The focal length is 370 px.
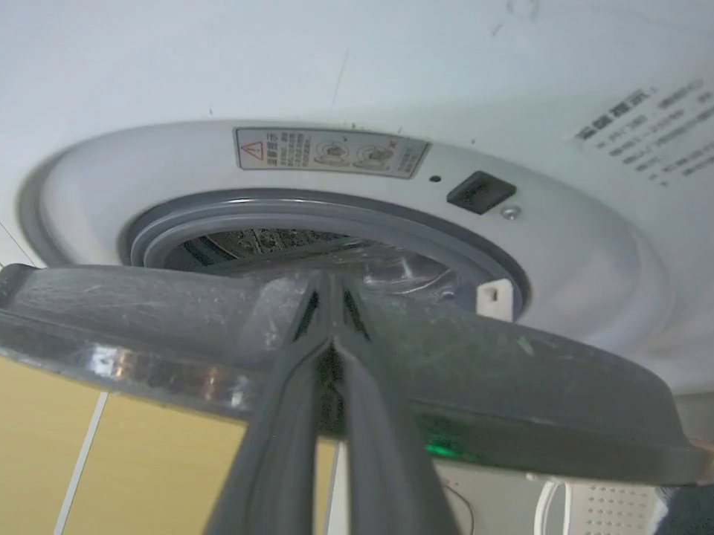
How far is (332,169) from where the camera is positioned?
0.556 ft

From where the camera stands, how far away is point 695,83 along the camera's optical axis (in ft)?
0.333

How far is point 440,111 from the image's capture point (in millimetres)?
117

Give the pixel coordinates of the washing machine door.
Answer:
[74,320]

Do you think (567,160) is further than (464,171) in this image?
No

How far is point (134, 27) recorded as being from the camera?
0.096m

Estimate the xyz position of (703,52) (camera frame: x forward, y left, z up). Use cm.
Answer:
(9.3, -8.7, 5.4)

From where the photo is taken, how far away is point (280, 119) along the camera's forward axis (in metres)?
0.125

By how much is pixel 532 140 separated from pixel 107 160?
7.41 inches

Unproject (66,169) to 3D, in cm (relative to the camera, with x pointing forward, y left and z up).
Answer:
(17.9, 15.4, 5.2)

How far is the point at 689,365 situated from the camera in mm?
334

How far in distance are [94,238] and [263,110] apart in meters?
0.203

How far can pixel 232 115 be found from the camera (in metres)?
0.124

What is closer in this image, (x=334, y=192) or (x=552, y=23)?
(x=552, y=23)

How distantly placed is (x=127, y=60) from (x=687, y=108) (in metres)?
0.167

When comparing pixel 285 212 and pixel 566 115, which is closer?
pixel 566 115

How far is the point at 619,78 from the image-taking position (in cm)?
10.2

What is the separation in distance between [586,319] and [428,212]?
170 mm
